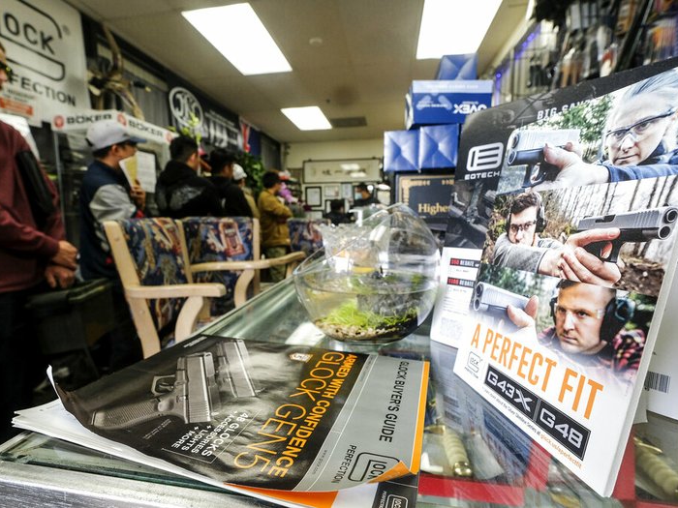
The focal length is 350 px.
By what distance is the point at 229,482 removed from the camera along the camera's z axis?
22cm

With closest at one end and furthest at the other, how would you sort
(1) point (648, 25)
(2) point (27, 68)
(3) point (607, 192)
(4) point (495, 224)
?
1. (3) point (607, 192)
2. (4) point (495, 224)
3. (1) point (648, 25)
4. (2) point (27, 68)

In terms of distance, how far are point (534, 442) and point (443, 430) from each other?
71 mm

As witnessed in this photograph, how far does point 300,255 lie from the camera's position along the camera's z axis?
7.33 ft

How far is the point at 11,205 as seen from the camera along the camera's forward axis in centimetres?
119

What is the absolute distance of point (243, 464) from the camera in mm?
240

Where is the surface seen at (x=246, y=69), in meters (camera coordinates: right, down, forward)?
(-1.06, -2.11, 4.02)

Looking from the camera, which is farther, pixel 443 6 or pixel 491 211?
pixel 443 6

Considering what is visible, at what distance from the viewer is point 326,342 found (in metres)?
0.56

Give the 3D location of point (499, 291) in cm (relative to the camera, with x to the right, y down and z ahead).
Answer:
(17, 4, 38)

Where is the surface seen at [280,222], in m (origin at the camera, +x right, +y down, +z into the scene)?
(-0.57, -0.30, 3.38)

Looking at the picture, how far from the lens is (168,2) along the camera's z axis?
2.73 metres

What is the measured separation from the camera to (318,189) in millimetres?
8452

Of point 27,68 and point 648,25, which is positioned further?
point 27,68

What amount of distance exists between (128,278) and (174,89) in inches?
150

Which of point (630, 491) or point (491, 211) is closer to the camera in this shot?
point (630, 491)

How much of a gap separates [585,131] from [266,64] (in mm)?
4190

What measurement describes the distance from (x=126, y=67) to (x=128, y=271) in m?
3.31

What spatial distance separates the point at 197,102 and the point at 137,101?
44.9 inches

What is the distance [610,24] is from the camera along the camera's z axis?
0.73 m

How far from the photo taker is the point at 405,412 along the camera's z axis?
321mm

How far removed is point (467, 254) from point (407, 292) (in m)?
0.10

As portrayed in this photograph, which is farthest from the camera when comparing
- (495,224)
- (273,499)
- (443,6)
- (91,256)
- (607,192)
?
(443,6)
